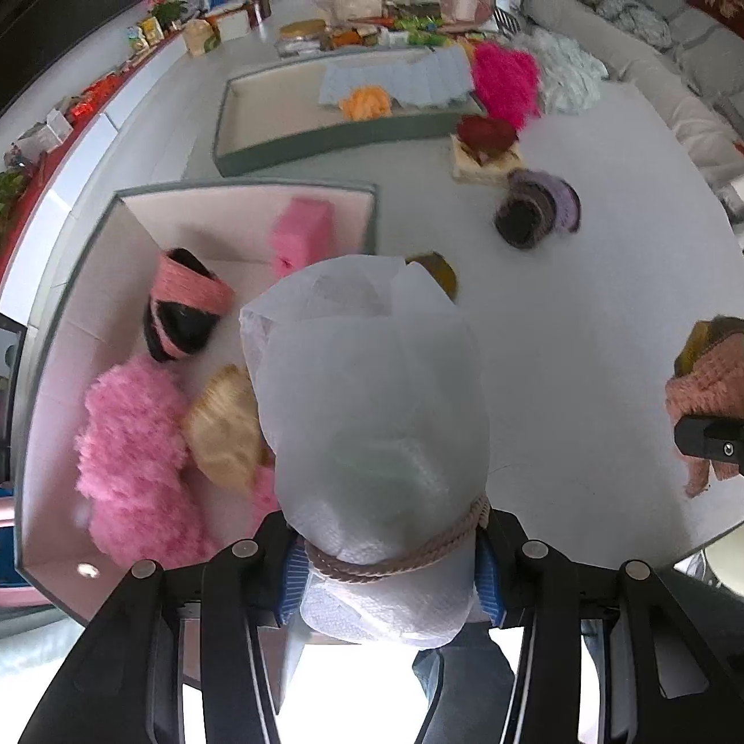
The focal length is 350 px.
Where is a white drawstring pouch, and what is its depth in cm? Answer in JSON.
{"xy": [370, 412], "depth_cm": 8.1}
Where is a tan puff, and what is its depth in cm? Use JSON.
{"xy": [224, 430], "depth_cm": 20.3}
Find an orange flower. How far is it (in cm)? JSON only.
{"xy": [365, 103], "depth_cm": 29.3}
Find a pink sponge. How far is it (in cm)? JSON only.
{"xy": [302, 231], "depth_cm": 18.3}
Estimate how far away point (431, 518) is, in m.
0.08
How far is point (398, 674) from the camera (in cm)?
21.4
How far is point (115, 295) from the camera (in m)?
0.22
